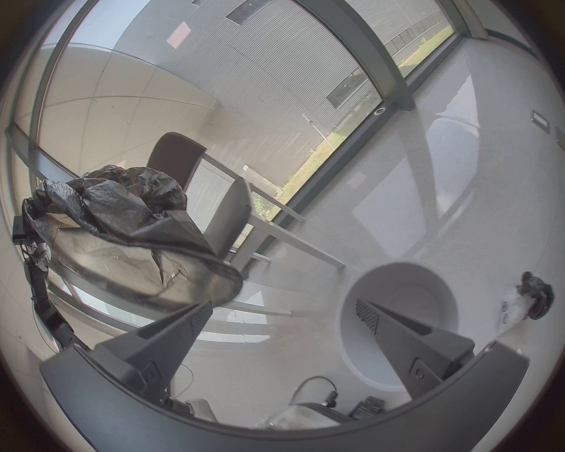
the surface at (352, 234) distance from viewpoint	58 cm
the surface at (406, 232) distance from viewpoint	41 cm
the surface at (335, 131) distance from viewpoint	74 cm
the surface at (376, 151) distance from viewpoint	62 cm
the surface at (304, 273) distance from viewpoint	69 cm
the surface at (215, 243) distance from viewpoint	39 cm
